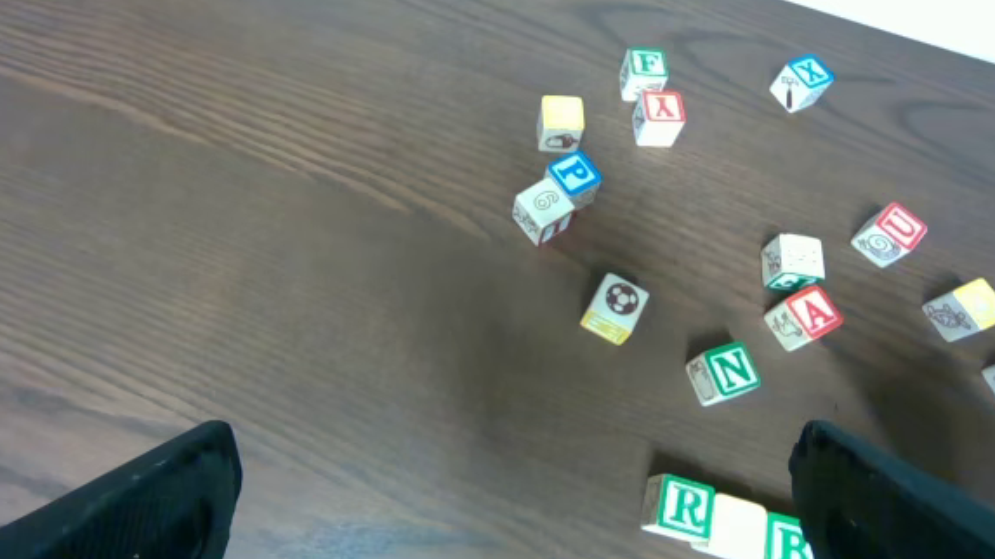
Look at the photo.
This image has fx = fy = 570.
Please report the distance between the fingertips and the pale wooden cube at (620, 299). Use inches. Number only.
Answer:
10.6
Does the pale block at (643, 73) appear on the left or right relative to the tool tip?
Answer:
right
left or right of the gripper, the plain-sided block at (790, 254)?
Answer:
right
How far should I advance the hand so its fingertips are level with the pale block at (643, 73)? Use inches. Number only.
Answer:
15.3
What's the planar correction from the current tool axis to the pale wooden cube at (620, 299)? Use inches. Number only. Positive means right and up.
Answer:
(2.7, -4.3)
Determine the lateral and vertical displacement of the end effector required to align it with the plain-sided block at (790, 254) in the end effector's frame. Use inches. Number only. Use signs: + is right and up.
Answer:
(7.5, -3.8)
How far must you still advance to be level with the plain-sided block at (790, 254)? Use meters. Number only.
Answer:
0.274
